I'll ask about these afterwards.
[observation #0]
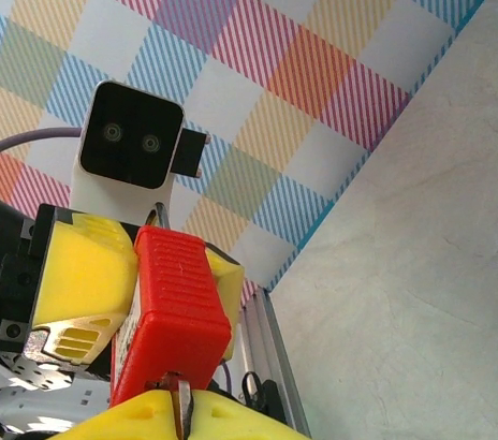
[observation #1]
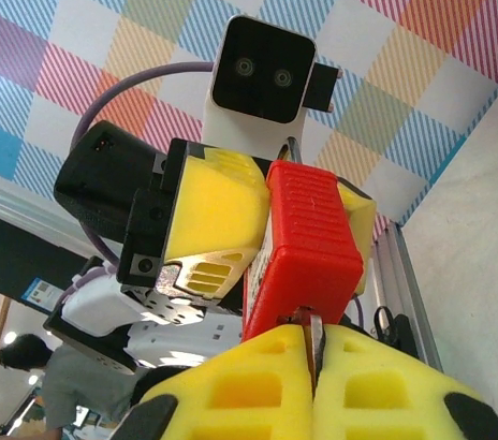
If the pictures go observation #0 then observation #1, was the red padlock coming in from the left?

yes

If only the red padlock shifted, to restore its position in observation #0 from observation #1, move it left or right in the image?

left

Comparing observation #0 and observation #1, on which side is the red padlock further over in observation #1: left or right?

right

